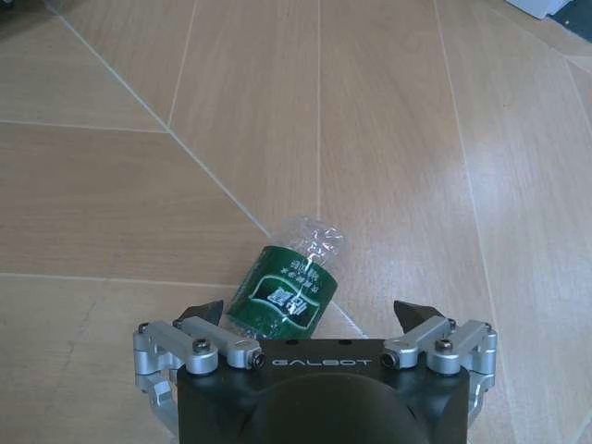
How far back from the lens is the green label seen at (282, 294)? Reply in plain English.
8.8 inches.
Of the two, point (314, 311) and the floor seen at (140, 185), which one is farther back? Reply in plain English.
The floor seen at (140, 185) is further.
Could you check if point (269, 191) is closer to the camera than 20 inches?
Yes
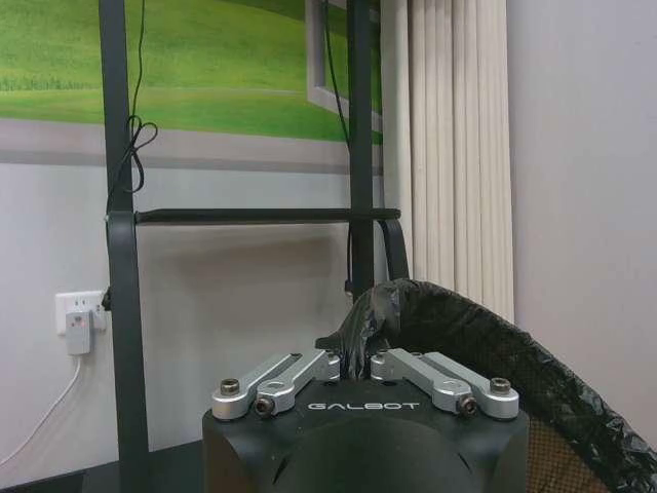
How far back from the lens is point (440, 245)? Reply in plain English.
40.7 inches.
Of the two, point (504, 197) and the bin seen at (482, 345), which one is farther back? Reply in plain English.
Point (504, 197) is further.
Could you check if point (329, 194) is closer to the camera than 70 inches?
Yes
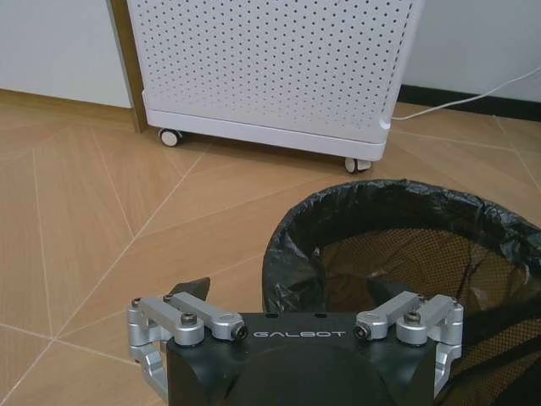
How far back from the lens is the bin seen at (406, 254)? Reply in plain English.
13.8 inches.
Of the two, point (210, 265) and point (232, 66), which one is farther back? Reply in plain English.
Point (232, 66) is further.
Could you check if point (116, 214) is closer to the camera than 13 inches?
No
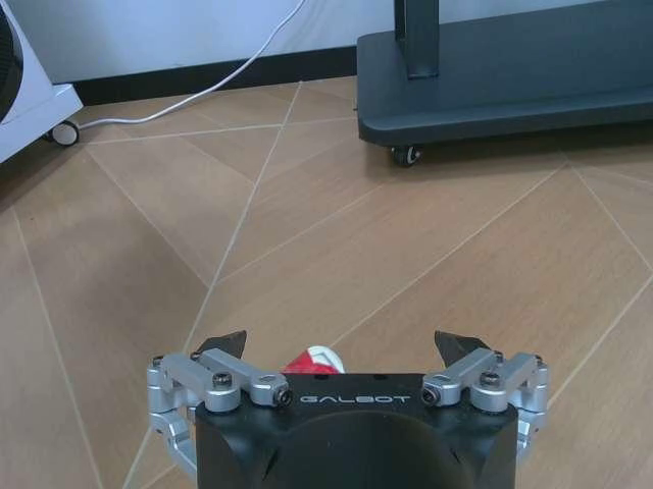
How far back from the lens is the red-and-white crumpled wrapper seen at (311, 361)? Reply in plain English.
11.1 inches.
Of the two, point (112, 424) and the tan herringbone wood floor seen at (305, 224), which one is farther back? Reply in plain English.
The tan herringbone wood floor seen at (305, 224) is further.
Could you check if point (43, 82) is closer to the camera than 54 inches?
Yes
